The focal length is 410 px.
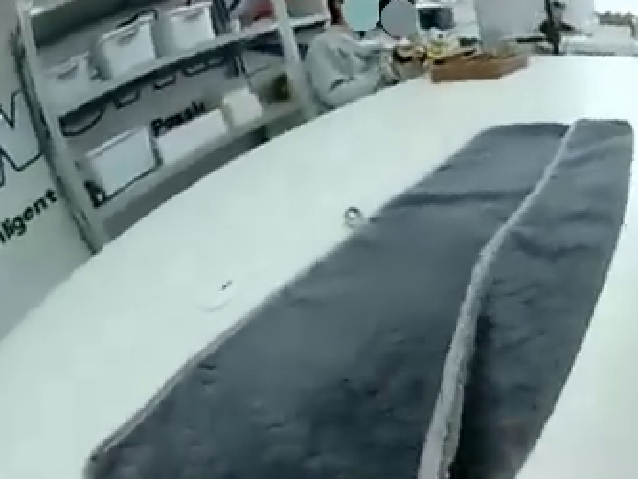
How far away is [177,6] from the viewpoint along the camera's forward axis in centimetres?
246.9

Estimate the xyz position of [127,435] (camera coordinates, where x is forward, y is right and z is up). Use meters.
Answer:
(0.259, -0.154, -0.135)

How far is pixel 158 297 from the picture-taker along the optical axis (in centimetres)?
47.2

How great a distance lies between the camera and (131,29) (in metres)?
1.70

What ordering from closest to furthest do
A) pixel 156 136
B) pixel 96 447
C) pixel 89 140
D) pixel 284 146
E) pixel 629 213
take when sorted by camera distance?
pixel 96 447 < pixel 629 213 < pixel 284 146 < pixel 89 140 < pixel 156 136

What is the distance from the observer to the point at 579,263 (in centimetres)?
24.9

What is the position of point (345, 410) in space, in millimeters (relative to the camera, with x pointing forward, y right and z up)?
(210, 12, -94)

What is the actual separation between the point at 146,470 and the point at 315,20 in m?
2.85

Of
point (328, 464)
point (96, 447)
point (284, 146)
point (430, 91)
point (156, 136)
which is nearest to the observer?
point (328, 464)

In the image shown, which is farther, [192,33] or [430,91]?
[192,33]

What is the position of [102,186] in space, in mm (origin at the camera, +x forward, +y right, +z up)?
(1977, -1186, 328)

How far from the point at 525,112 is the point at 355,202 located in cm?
44.3

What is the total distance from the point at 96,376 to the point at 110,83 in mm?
1809

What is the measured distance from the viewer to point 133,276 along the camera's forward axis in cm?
58.1

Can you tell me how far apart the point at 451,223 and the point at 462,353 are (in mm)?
175

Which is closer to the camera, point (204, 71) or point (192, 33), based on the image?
point (192, 33)

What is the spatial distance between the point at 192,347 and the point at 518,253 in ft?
0.94

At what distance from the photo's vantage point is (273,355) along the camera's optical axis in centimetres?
27.9

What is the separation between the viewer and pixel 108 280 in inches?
24.79

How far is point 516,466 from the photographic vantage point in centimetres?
14.9

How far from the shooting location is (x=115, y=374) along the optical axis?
1.175ft

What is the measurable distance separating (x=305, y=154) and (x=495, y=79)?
71.2cm

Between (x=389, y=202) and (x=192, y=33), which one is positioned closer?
(x=389, y=202)
